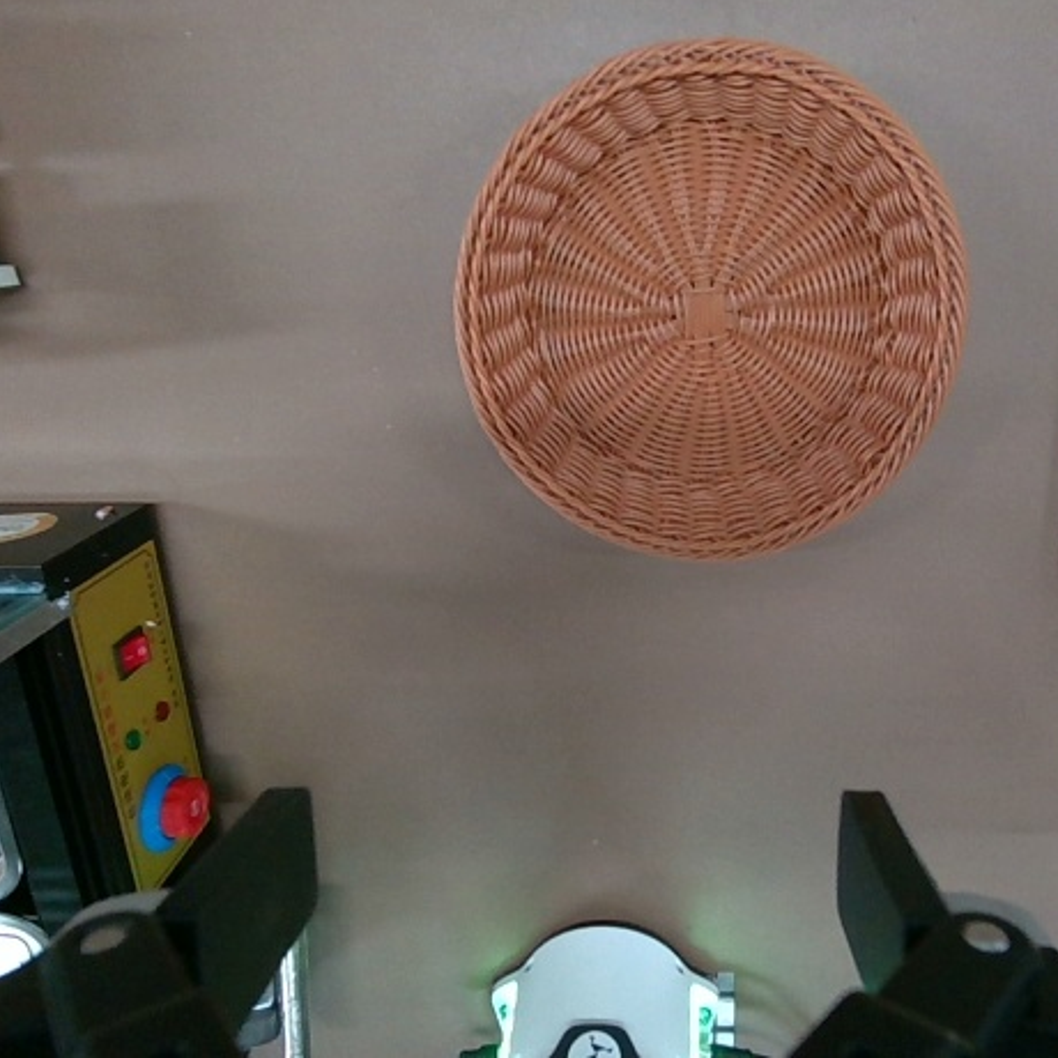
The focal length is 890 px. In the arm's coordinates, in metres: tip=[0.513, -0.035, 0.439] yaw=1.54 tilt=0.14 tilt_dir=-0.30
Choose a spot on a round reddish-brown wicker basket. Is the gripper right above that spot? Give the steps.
Round reddish-brown wicker basket: at (714, 277)
Spot straight below the gripper: (651, 401)
Error right in the image: about 0.039 m
Error up in the image: about 0.077 m
Image right, in the arm's axes = (cos(yaw), sin(yaw)) = (cos(1.54), sin(1.54)) = (0.031, 1.000)
Image up, in the arm's axes = (-sin(yaw), cos(yaw)) = (-1.000, 0.031)
Move = error right * image right + error up * image up = 0.039 * (0.031, 1.000) + 0.077 * (-1.000, 0.031) = (-0.076, 0.041) m
New position = tip + move = (0.513, -0.035) + (-0.076, 0.041) = (0.437, 0.006) m
Distance to move = sqrt((-0.076)^2 + 0.041^2) = 0.086 m
Lined up (within 0.02 m)? 0.086 >= 0.02, so no
